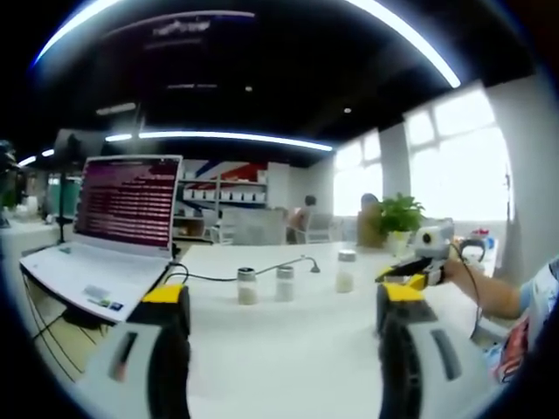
| depth to the white table near column 288, row 349 | 0.243 meters |
| point column 373, row 254 camera depth | 0.941 meters |
| direct distance point column 209, row 254–the white table near column 288, row 349 | 0.746 meters |
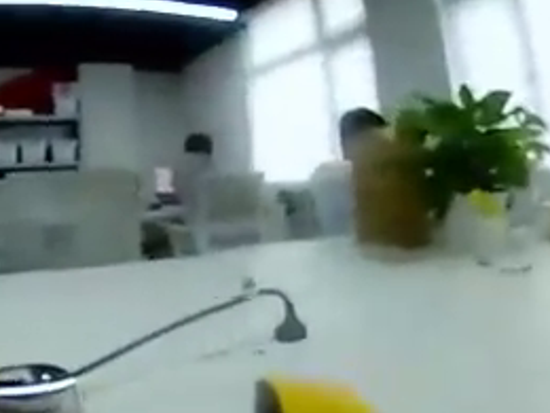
| depth to point column 41, row 121 | 4.429 meters |
| point column 142, row 367 camera depth | 0.385 meters |
| direct distance point column 142, row 367–point column 5, row 138 | 4.851 meters |
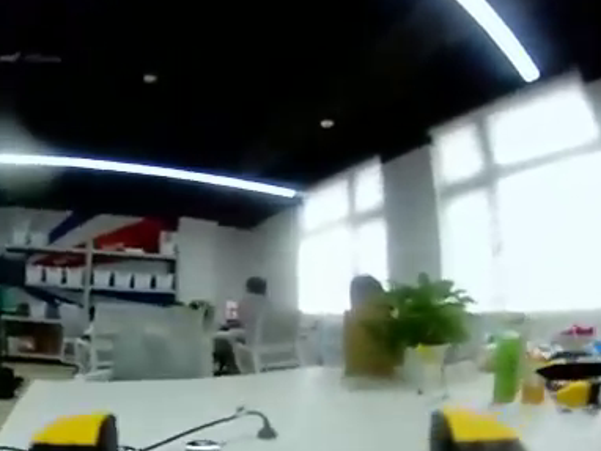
| depth to point column 390, row 241 | 3.286 meters |
| point column 370, row 322 camera depth | 1.138 meters |
| direct distance point column 224, row 195–point column 390, row 241 | 3.014 meters |
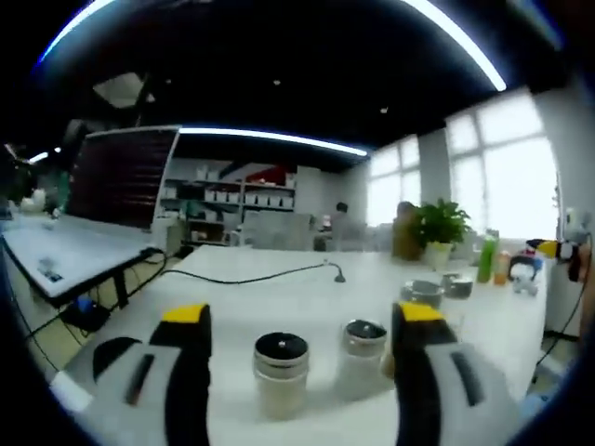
| depth to the white table near column 279, row 297 | 0.433 meters |
| point column 282, row 210 camera depth | 5.211 meters |
| direct distance point column 282, row 210–point column 224, row 194 | 1.634 meters |
